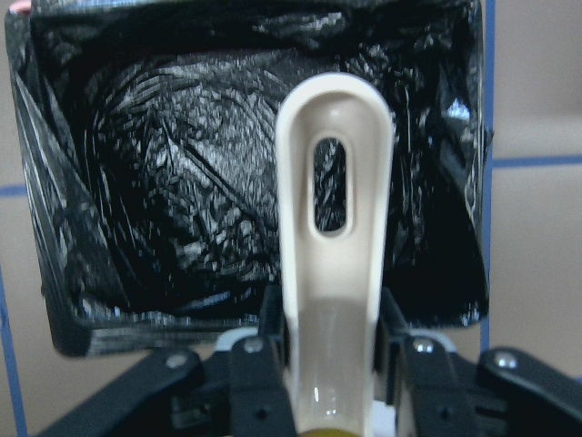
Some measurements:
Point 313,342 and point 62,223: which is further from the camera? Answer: point 62,223
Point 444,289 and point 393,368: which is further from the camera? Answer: point 444,289
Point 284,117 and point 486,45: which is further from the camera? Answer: point 486,45
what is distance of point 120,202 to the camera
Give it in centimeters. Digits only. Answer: 37.2
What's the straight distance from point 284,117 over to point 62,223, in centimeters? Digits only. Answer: 30.4
